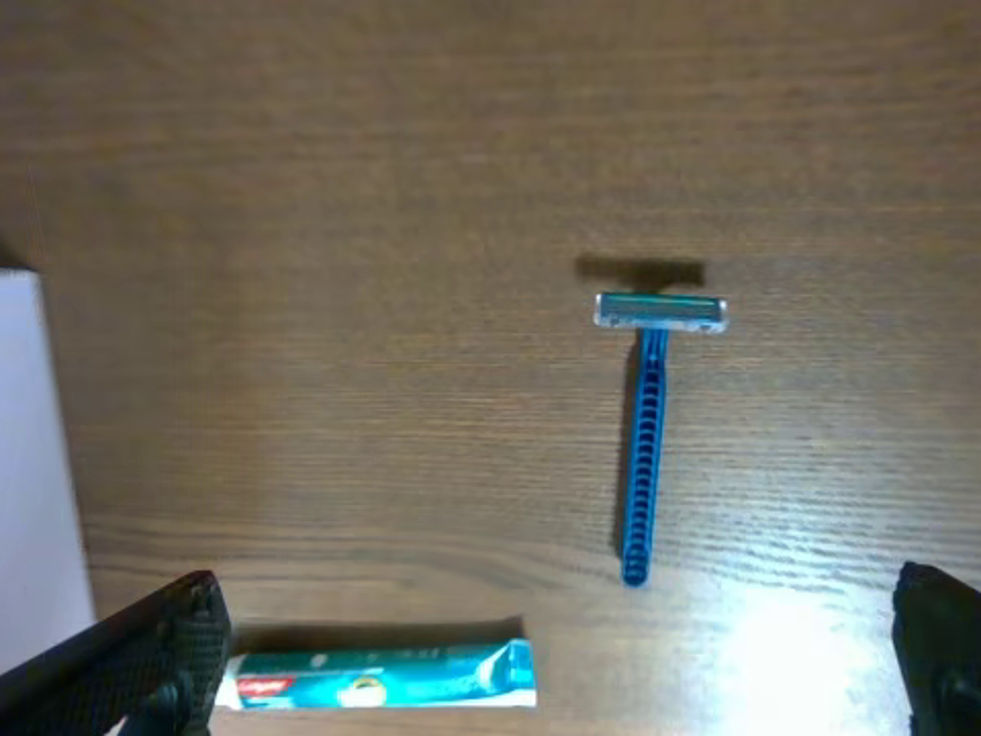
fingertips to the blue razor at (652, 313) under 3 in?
no
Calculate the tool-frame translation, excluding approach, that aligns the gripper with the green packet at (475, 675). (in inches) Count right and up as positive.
[-1.1, -6.2]
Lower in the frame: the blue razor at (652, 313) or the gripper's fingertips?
the gripper's fingertips
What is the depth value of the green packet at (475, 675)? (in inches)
10.7
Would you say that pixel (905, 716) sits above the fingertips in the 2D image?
no
